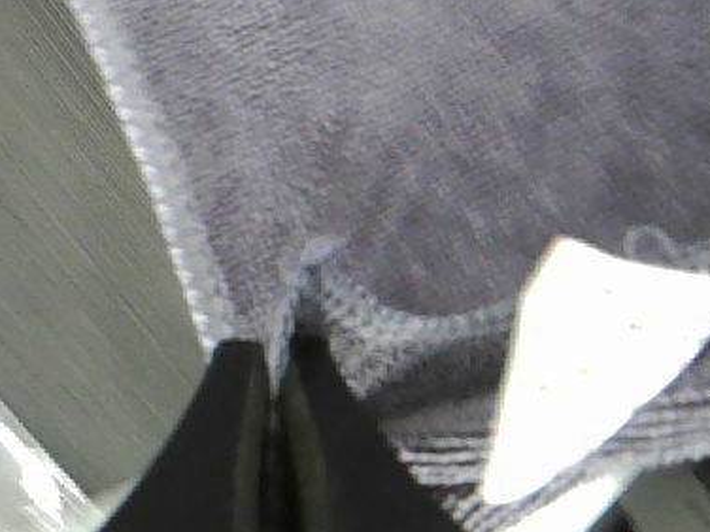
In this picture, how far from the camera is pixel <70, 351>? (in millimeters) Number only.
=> 269
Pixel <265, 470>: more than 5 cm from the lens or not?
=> yes
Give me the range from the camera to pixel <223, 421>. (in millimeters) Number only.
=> 96
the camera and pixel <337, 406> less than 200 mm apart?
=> yes
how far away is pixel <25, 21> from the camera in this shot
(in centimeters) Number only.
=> 21.4
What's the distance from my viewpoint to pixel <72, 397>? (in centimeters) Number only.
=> 27.8
